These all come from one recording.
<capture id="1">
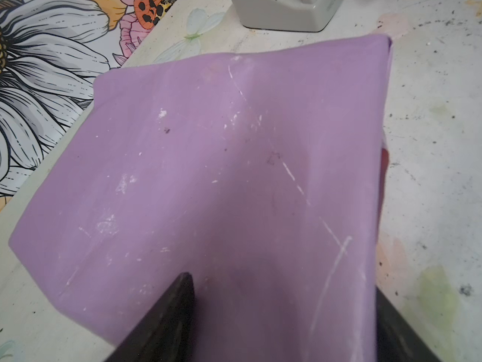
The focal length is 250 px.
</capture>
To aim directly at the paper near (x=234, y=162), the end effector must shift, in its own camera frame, up.
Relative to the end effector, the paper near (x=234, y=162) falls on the left.
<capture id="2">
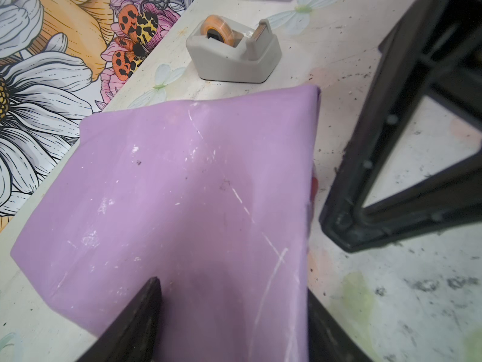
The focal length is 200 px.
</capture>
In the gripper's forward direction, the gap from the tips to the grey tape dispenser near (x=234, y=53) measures 21.5 cm.
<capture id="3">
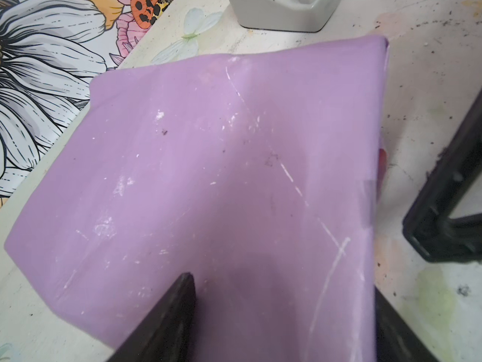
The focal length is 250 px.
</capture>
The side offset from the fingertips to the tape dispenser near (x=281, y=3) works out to 1.1 cm right.
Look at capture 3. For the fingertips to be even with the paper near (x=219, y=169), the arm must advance 3.9 cm.
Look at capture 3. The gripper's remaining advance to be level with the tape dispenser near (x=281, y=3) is 21.2 cm.
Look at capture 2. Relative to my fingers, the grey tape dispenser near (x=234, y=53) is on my right.
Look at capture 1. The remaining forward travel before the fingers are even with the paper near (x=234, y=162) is 3.7 cm.
